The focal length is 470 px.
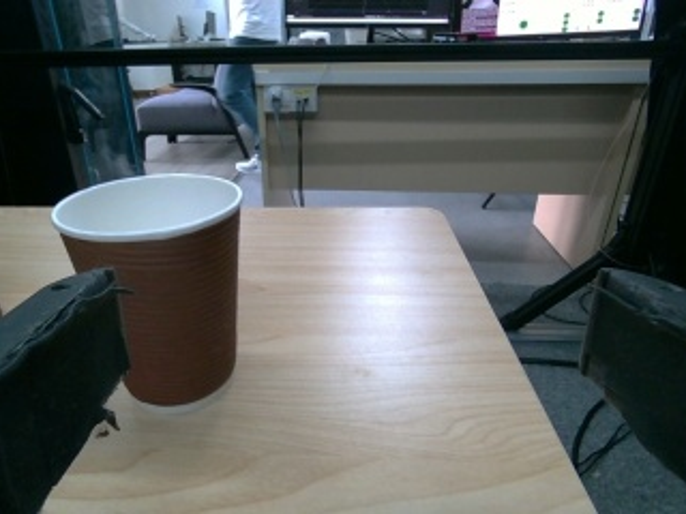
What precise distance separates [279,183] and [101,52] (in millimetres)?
690

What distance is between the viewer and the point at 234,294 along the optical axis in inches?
9.48

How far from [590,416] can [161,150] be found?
3277mm

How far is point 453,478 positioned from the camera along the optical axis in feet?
0.696

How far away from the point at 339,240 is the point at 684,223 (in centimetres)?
110.7

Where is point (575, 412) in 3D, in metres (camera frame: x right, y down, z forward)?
(0.560, 0.376, 1.158)

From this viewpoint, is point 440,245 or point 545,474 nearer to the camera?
point 545,474

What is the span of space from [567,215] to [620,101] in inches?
19.73

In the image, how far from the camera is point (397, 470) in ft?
0.708

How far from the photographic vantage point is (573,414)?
3.783ft

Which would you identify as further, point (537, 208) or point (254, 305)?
point (537, 208)

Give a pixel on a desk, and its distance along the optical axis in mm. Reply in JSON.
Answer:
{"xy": [451, 129], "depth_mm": 1518}

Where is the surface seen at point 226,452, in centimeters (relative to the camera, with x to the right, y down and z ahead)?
(-5.6, 9.4, 22.0)

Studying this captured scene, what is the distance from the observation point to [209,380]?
0.242 meters

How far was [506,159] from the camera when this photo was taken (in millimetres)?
1562

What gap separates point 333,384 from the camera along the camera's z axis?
0.266 m

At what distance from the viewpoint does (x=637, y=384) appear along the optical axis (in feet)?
0.255

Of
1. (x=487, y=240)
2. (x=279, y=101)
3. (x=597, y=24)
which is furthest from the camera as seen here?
(x=487, y=240)
